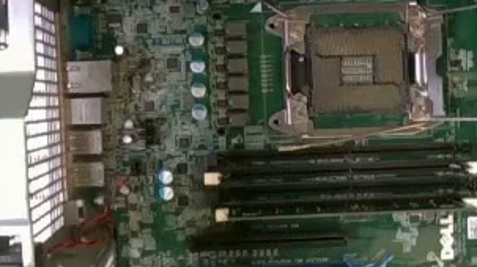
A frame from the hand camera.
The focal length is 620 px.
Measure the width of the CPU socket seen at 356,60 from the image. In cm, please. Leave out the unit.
8.4

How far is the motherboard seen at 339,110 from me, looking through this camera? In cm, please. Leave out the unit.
35.4

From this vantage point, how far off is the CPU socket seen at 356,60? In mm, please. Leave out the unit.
354

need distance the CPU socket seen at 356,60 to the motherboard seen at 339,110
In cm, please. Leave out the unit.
3.1

